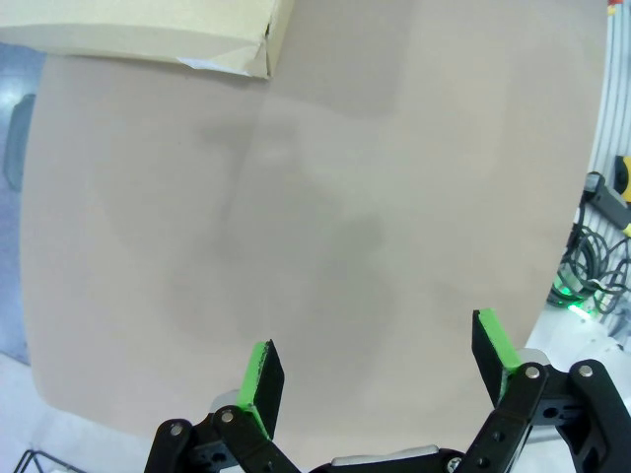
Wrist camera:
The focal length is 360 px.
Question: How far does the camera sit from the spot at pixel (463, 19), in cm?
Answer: About 27.9 centimetres from the camera.

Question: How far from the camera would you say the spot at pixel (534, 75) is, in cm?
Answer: The depth is 30.1 centimetres.

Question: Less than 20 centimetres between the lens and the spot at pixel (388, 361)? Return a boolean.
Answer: false

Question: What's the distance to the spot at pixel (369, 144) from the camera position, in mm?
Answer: The camera is 305 millimetres from the spot at pixel (369, 144).

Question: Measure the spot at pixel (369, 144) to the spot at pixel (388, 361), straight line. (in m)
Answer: Straight line: 0.227 metres.

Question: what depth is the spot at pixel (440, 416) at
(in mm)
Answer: The depth is 407 millimetres.

